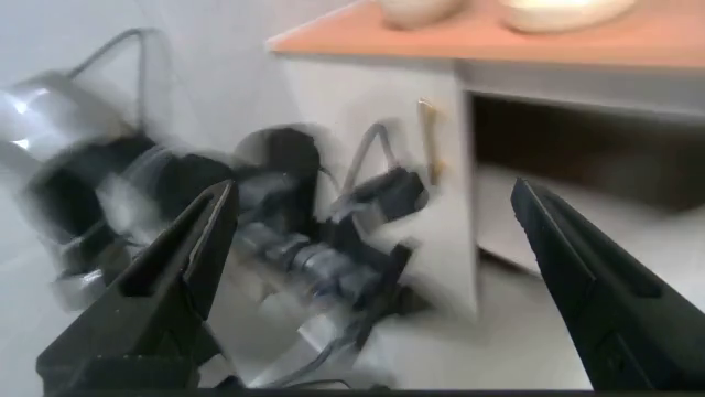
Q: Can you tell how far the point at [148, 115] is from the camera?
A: 66.6 centimetres
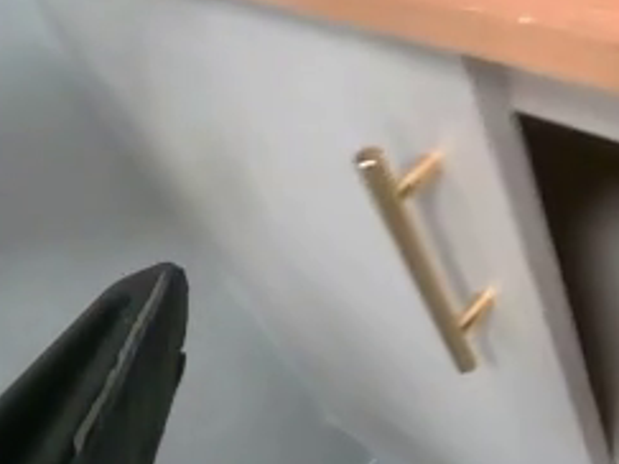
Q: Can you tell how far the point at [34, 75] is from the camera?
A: 66.5 centimetres
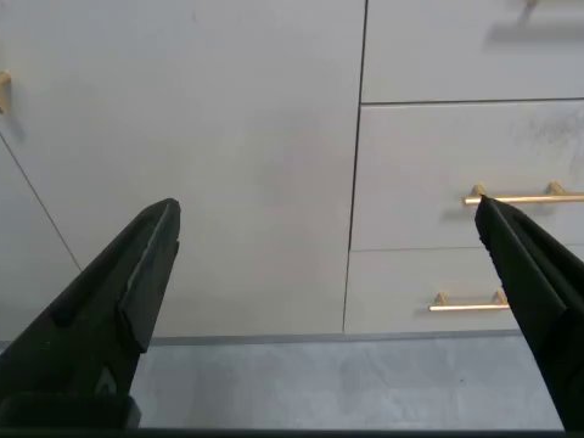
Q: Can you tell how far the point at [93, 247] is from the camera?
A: 62.4 centimetres
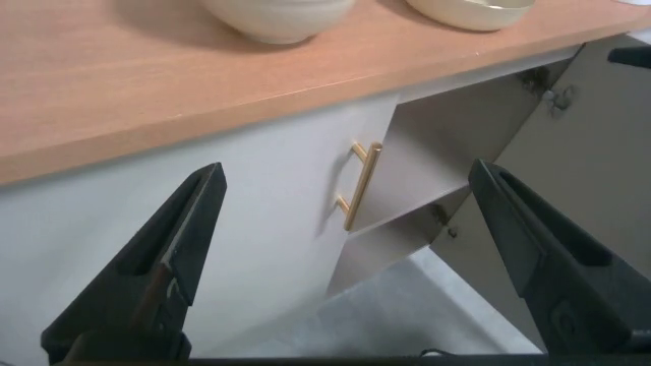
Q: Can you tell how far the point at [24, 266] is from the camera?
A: 22.0 centimetres
